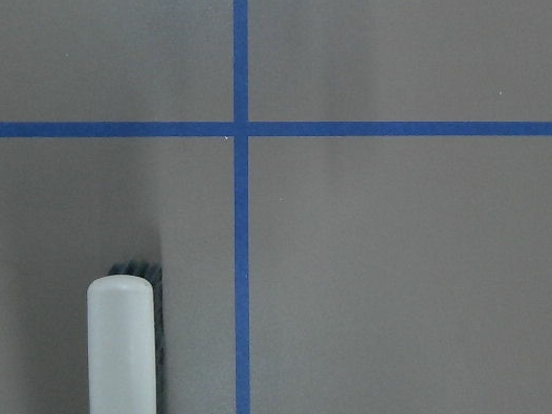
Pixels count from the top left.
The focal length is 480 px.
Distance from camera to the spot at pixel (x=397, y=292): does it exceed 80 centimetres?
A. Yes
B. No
B. No
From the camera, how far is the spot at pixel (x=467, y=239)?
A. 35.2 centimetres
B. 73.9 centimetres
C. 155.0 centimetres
A. 35.2 centimetres
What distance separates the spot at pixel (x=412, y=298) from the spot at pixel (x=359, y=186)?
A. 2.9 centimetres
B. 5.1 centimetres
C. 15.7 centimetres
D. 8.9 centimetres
D. 8.9 centimetres
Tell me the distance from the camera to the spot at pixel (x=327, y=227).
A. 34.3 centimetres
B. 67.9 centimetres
A. 34.3 centimetres
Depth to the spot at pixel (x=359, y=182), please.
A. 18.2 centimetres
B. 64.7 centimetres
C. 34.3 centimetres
C. 34.3 centimetres
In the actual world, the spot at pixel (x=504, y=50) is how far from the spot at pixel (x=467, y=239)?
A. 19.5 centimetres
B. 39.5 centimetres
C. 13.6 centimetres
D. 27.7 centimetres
C. 13.6 centimetres
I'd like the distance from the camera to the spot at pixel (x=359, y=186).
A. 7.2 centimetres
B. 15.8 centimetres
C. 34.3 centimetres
C. 34.3 centimetres
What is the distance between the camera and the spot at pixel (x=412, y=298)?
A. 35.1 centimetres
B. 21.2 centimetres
A. 35.1 centimetres
